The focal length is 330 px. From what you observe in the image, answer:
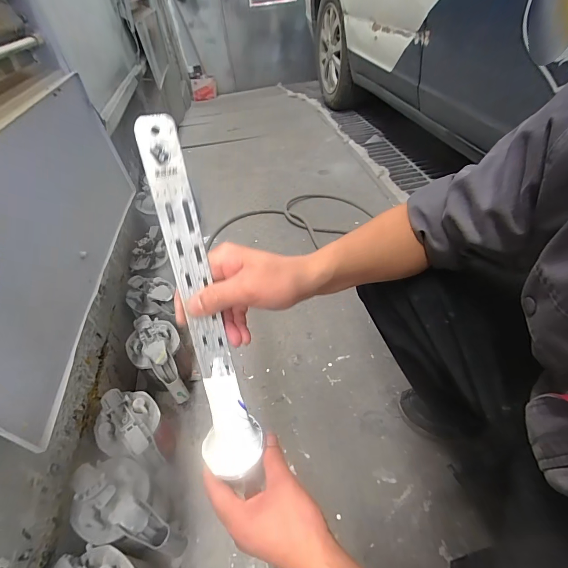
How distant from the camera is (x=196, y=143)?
2058 millimetres

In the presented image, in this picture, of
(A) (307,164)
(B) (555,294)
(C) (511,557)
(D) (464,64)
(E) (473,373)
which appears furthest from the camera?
(A) (307,164)

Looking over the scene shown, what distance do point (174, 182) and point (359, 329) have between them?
0.683 m

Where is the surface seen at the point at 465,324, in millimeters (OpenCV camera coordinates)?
(245, 55, 443)

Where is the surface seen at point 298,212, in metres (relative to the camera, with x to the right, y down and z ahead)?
(0.055, -0.275, 1.255)

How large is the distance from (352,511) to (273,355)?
36.2 centimetres

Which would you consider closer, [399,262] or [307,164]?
[399,262]

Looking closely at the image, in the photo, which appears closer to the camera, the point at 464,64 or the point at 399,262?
the point at 399,262

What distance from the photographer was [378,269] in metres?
0.388

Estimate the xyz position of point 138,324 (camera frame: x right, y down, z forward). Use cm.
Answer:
(-33.4, 9.2, 75.3)

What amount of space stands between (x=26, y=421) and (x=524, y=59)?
3.624 ft

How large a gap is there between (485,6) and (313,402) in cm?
104.8

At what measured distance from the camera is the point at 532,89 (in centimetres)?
74.5

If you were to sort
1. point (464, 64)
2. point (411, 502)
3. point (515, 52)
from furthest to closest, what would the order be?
point (464, 64)
point (515, 52)
point (411, 502)

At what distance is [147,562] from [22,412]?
37.5cm

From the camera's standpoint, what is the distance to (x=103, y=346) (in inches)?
27.93

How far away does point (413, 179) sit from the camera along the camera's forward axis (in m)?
1.448

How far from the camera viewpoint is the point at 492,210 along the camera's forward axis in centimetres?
31.6

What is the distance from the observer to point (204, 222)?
1330 mm

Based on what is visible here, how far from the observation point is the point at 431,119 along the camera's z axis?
123.1 centimetres

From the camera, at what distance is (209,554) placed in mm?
568

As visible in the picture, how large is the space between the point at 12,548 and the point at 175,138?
52.8 centimetres

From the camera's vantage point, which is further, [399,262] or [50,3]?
[50,3]
